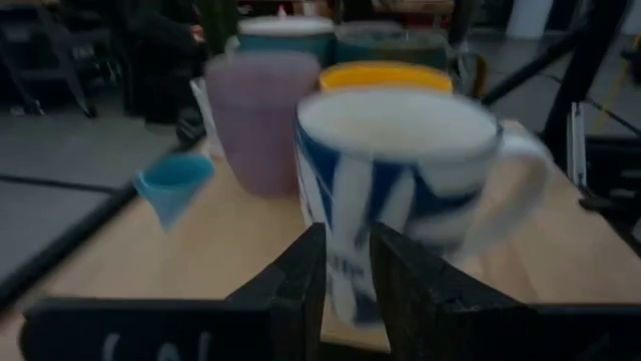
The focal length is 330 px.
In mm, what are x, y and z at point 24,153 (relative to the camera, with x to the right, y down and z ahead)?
(-2291, -227, 2464)

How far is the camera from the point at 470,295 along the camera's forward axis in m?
0.061

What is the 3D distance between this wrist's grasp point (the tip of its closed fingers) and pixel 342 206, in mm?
13

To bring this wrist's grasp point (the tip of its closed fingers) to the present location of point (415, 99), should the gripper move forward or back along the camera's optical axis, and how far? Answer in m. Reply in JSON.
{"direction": "forward", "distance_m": 0.057}

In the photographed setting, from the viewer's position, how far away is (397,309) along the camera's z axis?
80mm

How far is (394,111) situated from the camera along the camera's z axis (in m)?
0.164

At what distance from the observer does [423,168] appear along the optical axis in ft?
0.344

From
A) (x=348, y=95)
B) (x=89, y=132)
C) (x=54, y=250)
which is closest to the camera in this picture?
(x=348, y=95)

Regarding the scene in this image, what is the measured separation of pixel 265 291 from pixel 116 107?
3.973m

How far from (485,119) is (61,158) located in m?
3.055

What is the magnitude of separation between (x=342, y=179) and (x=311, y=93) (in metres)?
0.126

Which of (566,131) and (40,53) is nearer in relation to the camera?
(566,131)

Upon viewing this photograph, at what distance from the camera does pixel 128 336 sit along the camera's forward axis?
0.035 m

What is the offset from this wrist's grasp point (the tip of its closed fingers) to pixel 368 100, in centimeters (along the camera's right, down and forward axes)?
(1.3, -6.2, 5.7)

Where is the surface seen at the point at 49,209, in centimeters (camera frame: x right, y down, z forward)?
(-161.6, 15.1, 189.6)

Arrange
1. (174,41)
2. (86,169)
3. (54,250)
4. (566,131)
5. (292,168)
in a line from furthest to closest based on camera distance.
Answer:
(86,169), (566,131), (54,250), (174,41), (292,168)

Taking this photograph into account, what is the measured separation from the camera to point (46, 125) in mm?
2930

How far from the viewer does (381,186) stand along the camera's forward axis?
109mm

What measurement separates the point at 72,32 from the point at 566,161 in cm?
396.9

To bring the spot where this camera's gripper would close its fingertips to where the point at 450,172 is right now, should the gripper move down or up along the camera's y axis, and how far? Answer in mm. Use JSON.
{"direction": "up", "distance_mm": 23}

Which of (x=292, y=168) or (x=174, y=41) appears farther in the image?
(x=174, y=41)

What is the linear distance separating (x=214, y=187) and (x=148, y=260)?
0.202 metres

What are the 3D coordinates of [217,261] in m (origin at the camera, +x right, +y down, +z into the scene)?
(-0.064, 0.047, 0.198)

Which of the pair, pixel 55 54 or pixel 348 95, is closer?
pixel 348 95

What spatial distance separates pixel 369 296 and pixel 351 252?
0.85 inches

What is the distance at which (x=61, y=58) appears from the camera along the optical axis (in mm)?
2941

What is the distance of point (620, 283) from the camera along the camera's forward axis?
0.375 metres
